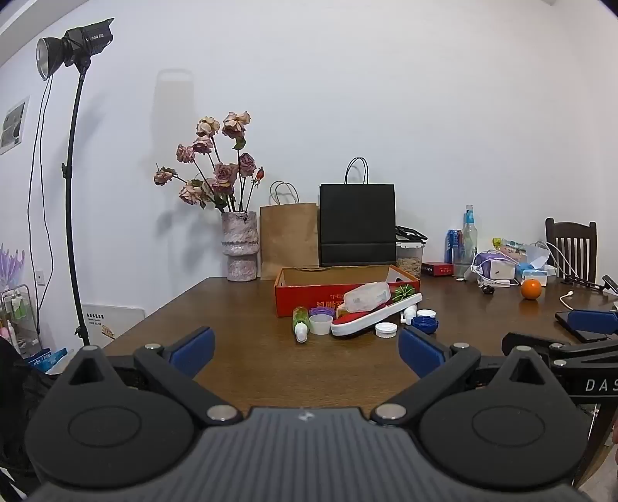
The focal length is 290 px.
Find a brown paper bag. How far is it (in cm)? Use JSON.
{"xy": [289, 239], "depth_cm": 99.3}
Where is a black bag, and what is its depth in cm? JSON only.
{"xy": [357, 224], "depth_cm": 93.8}
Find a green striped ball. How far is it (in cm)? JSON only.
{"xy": [404, 292], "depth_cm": 61.8}
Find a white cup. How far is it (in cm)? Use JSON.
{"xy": [320, 323], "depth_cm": 51.8}
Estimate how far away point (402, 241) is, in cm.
94.9
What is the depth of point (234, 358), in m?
0.43
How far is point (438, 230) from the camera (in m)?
1.04
